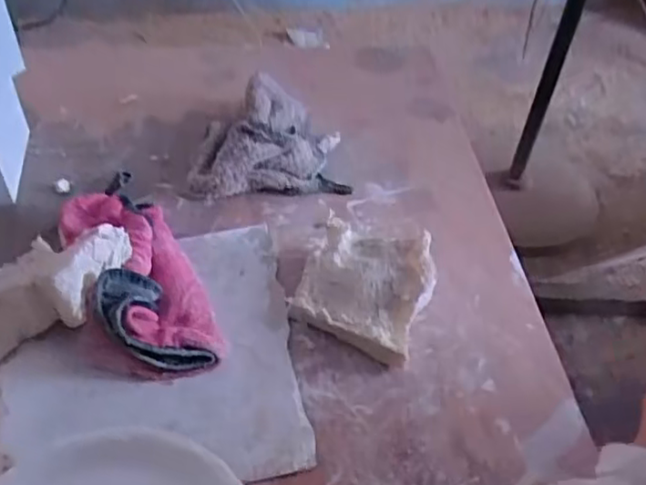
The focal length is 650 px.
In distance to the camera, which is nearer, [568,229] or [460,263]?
[460,263]

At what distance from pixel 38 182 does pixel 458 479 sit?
468mm

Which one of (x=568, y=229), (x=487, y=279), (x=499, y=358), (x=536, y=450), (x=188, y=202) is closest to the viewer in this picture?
(x=536, y=450)

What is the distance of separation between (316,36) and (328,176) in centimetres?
224.9

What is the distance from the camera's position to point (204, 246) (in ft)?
1.88

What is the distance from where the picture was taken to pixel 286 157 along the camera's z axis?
629mm

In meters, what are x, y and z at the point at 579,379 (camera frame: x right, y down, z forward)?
(0.504, 0.270, 1.303)

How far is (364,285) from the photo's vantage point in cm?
49.8

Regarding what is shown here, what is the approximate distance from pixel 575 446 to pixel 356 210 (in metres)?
0.27

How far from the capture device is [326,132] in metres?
0.68

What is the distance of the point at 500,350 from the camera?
0.50m

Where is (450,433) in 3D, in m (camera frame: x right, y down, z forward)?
(0.088, 0.132, 0.453)

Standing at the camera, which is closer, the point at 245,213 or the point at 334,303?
the point at 334,303

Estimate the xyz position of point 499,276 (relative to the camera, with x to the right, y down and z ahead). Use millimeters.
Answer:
(148, 29, 552)

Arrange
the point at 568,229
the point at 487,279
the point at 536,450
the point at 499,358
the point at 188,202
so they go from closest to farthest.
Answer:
the point at 536,450 < the point at 499,358 < the point at 487,279 < the point at 188,202 < the point at 568,229

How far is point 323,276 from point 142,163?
26.2 cm

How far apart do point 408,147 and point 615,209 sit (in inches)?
44.09

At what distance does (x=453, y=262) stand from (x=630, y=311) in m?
0.98

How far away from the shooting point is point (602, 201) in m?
1.64

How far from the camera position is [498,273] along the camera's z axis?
0.55 metres

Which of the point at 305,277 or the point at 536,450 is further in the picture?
the point at 305,277

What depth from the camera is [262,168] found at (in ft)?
2.02

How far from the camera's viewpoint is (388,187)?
2.089ft
